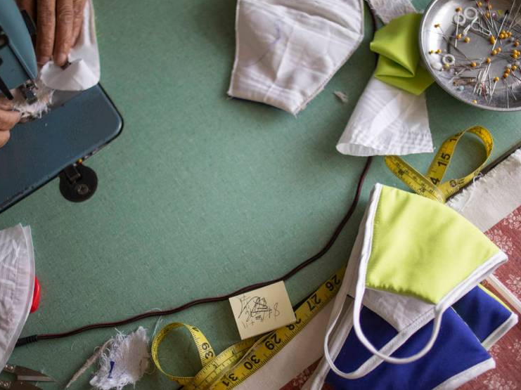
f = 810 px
1. Camera-to-metal bowl range? Roughly is fine.
Estimated at 908mm.
2. For this image, determine the depth of the black electrical cord at 238,291. Roughly is fine.
The camera is 851mm from the black electrical cord at 238,291.
3. I'd like the distance from the camera to the elastic ear loop at 363,337. Roughly is fine.
The camera is 769mm from the elastic ear loop at 363,337.
4. Depth estimate for the neon green fabric piece at 422,247, please. Roughly is fine.
Somewhere near 817mm.
5. If you stretched a string from the metal bowl at 496,43 straight to the black electrical cord at 238,291, how long would it be? Roughly is fine.
Looks like 400mm.
6. how far apart the neon green fabric piece at 422,247 and the spot at 24,242
Roughly is fine.
The distance is about 410mm.
7. The elastic ear loop at 363,337 and the spot at 217,161: distance? Roughly is fine.
The distance is about 251mm.
8. Estimate the camera's range to the spot at 217,161. Roughly is fine.
About 890mm from the camera.
